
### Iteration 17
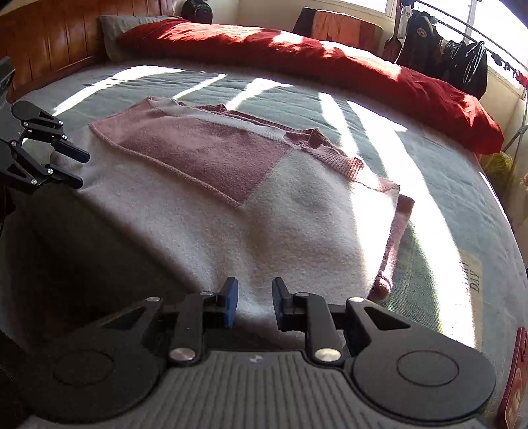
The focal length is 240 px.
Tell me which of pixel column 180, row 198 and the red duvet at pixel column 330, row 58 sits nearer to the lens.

Pixel column 180, row 198

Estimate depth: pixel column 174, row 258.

19.5 centimetres


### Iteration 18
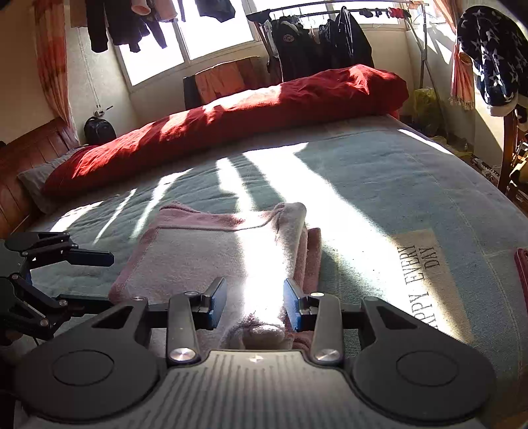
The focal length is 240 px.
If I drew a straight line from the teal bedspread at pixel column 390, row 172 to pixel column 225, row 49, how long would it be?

239.4 centimetres

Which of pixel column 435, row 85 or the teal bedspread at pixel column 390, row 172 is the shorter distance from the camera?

The teal bedspread at pixel column 390, row 172

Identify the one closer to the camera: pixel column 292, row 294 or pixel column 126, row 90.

Pixel column 292, row 294


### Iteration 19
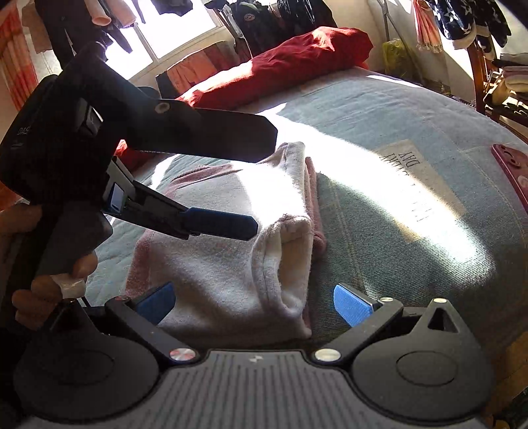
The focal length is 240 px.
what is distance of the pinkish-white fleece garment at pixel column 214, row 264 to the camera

22.0 centimetres

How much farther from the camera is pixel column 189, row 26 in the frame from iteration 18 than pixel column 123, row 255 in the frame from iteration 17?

165.7 centimetres

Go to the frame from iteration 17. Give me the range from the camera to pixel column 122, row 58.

94.5 centimetres

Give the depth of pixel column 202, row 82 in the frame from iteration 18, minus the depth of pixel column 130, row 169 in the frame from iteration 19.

78.3 centimetres

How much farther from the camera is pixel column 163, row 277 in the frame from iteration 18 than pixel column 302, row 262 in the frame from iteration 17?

4.4 centimetres

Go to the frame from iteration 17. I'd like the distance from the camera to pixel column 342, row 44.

134.0 centimetres

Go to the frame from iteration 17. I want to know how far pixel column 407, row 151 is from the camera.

42.2 centimetres

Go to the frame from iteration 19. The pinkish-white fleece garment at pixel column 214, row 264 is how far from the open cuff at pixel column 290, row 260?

7.2 centimetres

